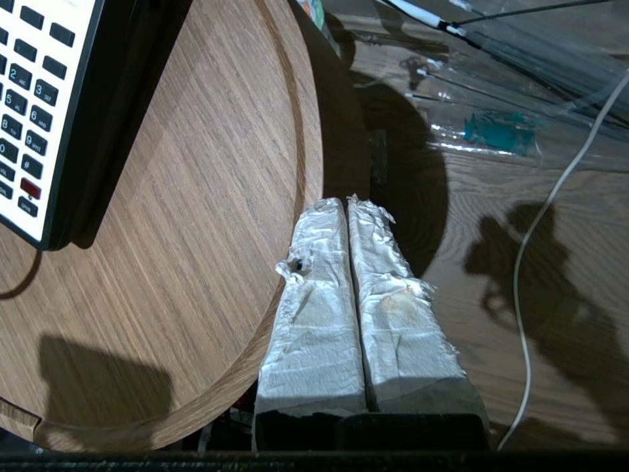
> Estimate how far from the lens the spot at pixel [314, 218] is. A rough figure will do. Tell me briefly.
Roughly 11 cm from the viewpoint.
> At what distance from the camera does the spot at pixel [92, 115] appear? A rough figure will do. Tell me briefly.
It's about 23 cm away.
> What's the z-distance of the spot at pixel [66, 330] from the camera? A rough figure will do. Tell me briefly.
Somewhere near 30 cm.
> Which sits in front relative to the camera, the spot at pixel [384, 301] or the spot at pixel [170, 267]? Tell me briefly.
I'd say the spot at pixel [384, 301].
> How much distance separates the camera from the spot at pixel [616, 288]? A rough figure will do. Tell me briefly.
Maybe 72 cm.
